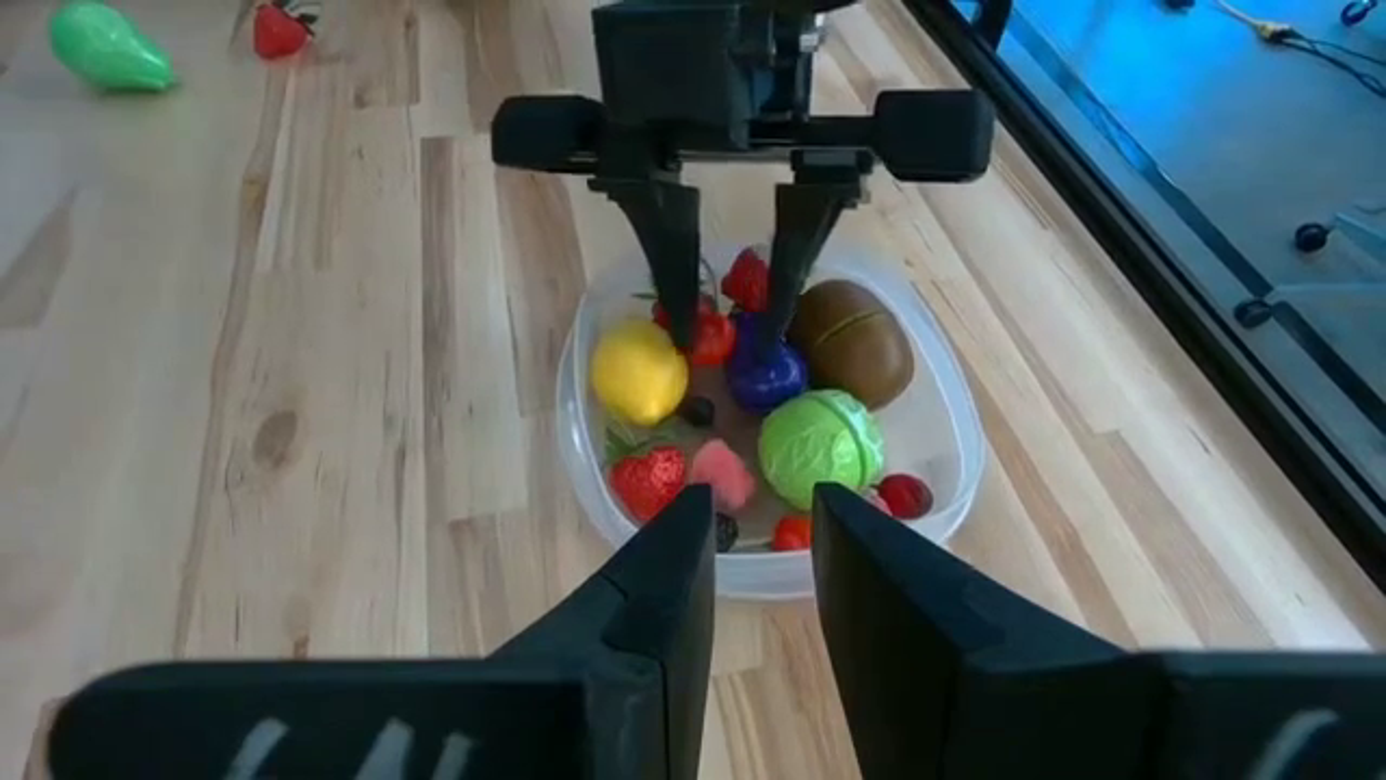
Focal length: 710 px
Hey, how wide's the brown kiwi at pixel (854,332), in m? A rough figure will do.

0.04 m

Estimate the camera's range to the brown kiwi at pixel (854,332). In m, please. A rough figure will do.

I'd say 0.31 m.

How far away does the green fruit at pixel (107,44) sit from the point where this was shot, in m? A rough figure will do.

Maybe 0.42 m.

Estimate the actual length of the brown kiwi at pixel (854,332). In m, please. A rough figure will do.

Looks like 0.06 m.

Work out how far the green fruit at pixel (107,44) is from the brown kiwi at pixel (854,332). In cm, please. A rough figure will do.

Straight line: 48 cm.

